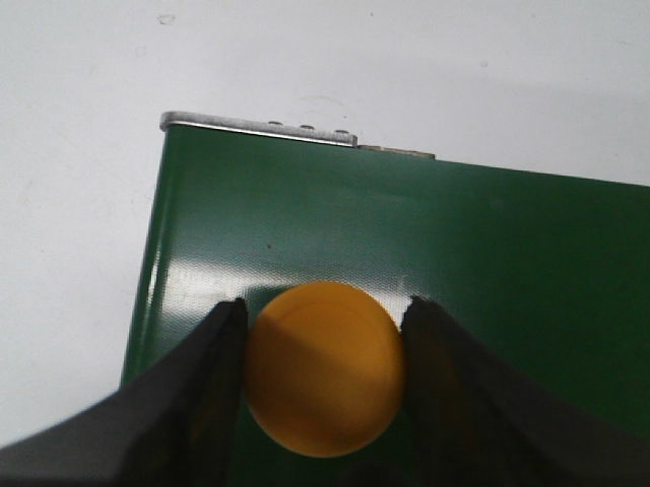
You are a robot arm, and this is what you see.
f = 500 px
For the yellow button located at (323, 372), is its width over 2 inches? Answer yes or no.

No.

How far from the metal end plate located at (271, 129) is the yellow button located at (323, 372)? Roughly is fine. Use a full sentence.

The direct distance between the yellow button located at (323, 372) and the metal end plate located at (271, 129) works out to 4 inches.

